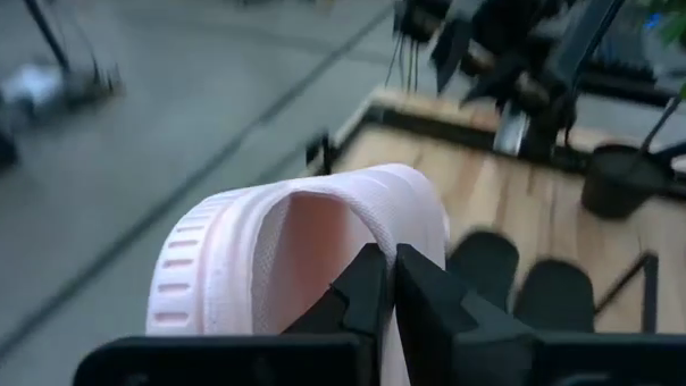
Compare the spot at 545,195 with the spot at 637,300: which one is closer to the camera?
The spot at 637,300
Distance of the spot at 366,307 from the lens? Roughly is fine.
Approx. 7 centimetres
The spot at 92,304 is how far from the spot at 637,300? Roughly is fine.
Approx. 175 centimetres
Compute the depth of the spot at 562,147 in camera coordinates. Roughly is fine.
Approx. 73 centimetres
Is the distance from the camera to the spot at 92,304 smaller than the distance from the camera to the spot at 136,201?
Yes
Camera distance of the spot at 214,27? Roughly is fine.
Approx. 366 centimetres
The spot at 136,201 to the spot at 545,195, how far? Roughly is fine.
Approx. 191 centimetres
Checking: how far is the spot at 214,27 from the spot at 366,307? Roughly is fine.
Approx. 416 centimetres
